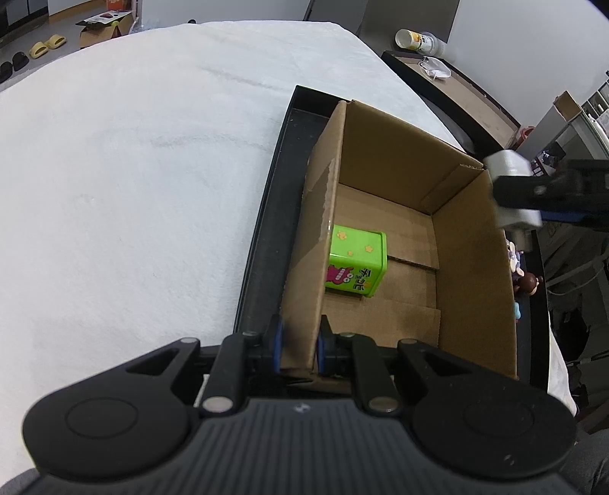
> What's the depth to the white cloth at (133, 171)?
Depth: 22.9 cm.
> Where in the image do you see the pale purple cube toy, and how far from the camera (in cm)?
This image doesn't seem to have a pale purple cube toy in it.
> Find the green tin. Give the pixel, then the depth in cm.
(356, 262), 19.1 cm
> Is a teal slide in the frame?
no
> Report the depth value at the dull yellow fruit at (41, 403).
I can't answer that: there isn't a dull yellow fruit in the photo.
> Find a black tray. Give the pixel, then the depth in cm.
(262, 213), 23.1 cm
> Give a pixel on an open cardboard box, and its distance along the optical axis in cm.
(472, 266), 20.8 cm
